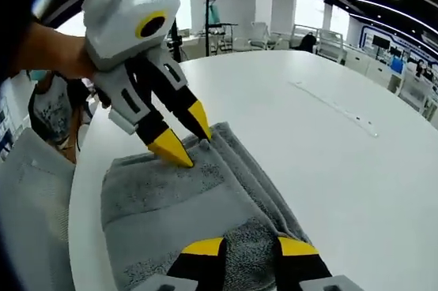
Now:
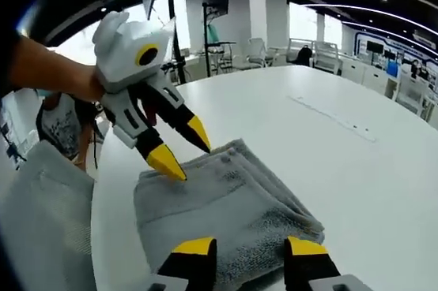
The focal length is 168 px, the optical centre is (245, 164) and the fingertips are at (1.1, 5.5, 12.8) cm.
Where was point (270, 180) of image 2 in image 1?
[254, 175]
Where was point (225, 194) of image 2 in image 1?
[200, 191]
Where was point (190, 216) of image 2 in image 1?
[162, 215]
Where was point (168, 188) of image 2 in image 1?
[141, 180]
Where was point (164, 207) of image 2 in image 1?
[133, 203]
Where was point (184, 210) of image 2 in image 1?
[155, 209]
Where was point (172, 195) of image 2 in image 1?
[144, 188]
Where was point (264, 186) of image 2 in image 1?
[245, 185]
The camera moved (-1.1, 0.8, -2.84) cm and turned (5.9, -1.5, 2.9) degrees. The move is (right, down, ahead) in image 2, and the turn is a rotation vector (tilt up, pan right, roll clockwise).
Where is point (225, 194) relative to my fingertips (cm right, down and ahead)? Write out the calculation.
In image 1: (200, 191)
Lens distortion: too large to triangulate
Estimated depth ≈ 19.5 cm
Right of the camera = (x − centre x) × depth ÷ focal length = (225 − 245) × 19.5 ÷ 168 = -2.3 cm
Down from the camera = (y − centre y) × depth ÷ focal length = (194 − 164) × 19.5 ÷ 168 = 3.5 cm
From the fingertips = (right, down, depth) − fingertips = (-2.3, 3.5, 19.5) − (1.1, 5.5, 12.8) = (-3.4, -2.0, 6.7) cm
Between the fingers? no
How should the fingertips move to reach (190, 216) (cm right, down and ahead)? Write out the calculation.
In image 1: (162, 215)
Lens distortion: too large to triangulate
Estimated depth ≈ 17.5 cm
Right of the camera ≈ -6.2 cm
Down from the camera ≈ 5.8 cm
From the fingertips = (right, down, depth) − fingertips = (-6.2, 5.8, 17.5) − (1.1, 5.5, 12.8) = (-7.3, 0.3, 4.7) cm
Between the fingers? no
